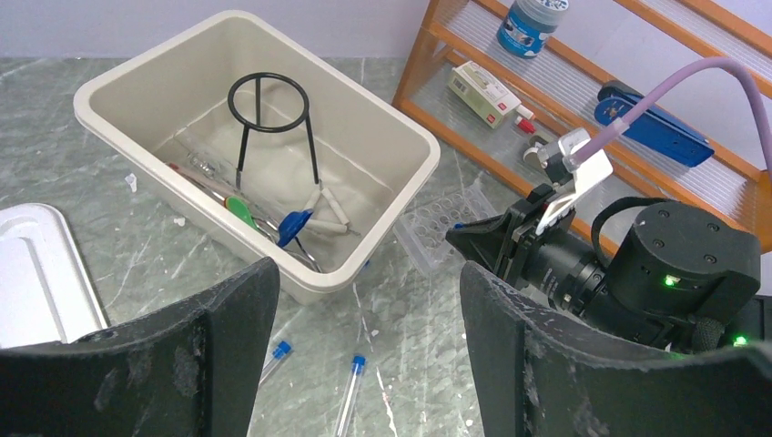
- the test tube at (x=358, y=364) distance from viewpoint: 41.9 cm
- depth at the beige bin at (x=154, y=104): 40.7 cm
- the test tube at (x=358, y=364) left/right of gripper: left
- TCP lateral offset to the beige bin: 23.8 cm left
